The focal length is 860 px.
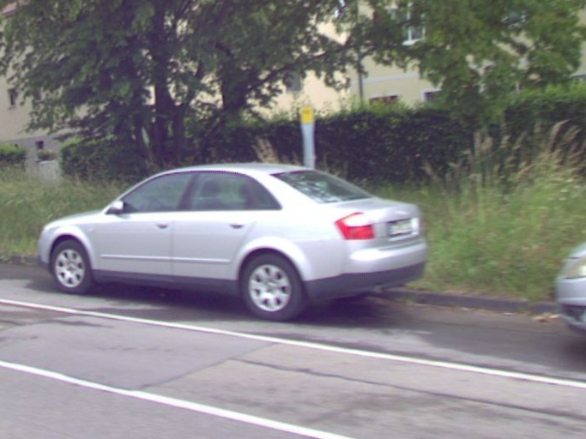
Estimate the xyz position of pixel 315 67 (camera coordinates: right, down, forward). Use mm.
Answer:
(383, -2662, 15722)

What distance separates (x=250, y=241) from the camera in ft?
26.6

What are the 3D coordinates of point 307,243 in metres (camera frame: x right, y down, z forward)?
(0.11, 0.20, 7.84)

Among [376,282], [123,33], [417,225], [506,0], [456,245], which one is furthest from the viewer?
[506,0]

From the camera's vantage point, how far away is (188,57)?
14041 millimetres

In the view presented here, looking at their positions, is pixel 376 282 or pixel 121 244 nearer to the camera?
pixel 376 282

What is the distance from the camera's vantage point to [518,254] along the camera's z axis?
30.6ft

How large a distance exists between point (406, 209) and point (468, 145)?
12329mm

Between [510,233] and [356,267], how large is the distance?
8.21 feet

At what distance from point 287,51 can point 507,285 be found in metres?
7.54

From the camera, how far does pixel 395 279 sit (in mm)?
7931

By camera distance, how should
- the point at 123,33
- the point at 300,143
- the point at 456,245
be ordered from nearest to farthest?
1. the point at 456,245
2. the point at 123,33
3. the point at 300,143

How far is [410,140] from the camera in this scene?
20720mm

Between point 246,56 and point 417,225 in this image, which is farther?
point 246,56

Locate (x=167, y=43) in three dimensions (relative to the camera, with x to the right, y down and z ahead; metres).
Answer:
(-2.26, -3.13, 15.45)

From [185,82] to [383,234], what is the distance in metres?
7.34

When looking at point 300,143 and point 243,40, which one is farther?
point 300,143

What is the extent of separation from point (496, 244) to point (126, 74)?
26.0ft

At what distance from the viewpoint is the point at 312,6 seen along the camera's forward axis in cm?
1608

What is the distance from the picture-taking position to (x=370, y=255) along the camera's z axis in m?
7.84

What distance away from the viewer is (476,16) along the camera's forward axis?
46.8 ft

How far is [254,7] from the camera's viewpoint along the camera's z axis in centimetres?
1623

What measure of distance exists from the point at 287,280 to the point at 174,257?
130 cm
